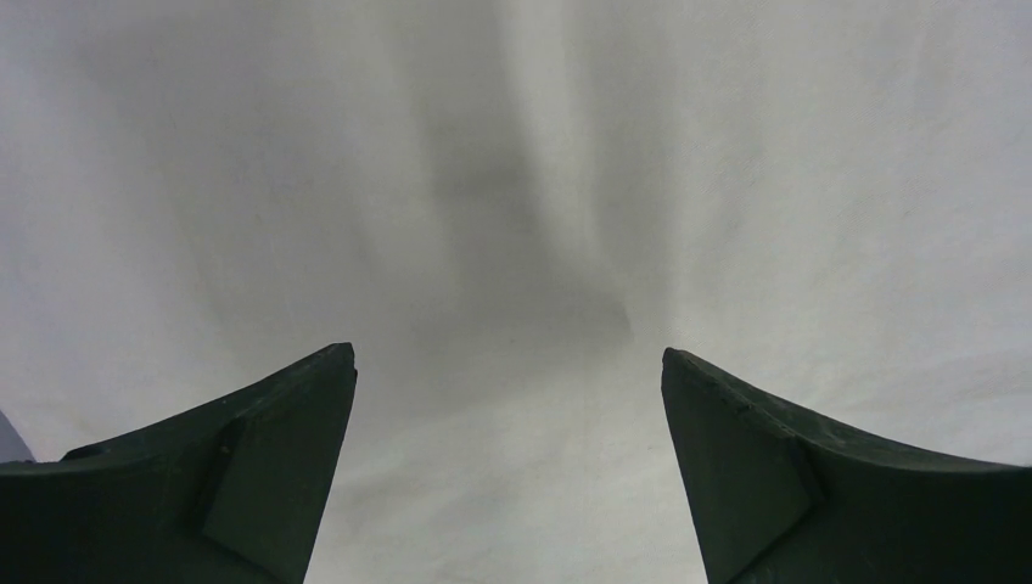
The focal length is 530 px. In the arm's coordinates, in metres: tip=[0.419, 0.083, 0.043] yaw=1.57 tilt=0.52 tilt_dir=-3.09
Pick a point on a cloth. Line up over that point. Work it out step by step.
Cloth: at (517, 191)
Spot straight below the gripper: (510, 324)
Error right in the image ≈ 0.002 m
Error up in the image ≈ 0.043 m
Image right, in the arm's axes = (cos(yaw), sin(yaw)) = (cos(1.57), sin(1.57)) = (0.001, 1.000)
Image up, in the arm's axes = (-sin(yaw), cos(yaw)) = (-1.000, 0.001)
Move = error right × image right + error up × image up = 0.002 × (0.001, 1.000) + 0.043 × (-1.000, 0.001) = (-0.043, 0.002) m
Goal = tip + move = (0.419, 0.083) + (-0.043, 0.002) = (0.376, 0.085) m
Length of the move = √((-0.043)² + 0.002²) = 0.043 m
Lined up already (within 0.02 m)? 0.043 ≥ 0.02, so no
